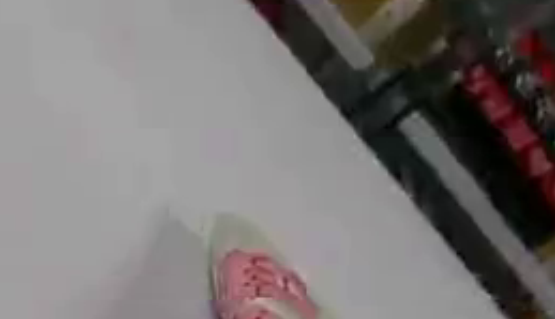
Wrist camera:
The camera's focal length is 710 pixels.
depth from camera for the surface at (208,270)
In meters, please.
Around 0.285 meters.
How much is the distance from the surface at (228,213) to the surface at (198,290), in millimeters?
It comes to 57 millimeters.
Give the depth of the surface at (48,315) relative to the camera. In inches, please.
About 8.0 inches.
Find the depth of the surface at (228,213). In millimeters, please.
I'd estimate 323 millimeters.
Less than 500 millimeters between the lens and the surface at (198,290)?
yes
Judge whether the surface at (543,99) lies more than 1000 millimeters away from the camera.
yes
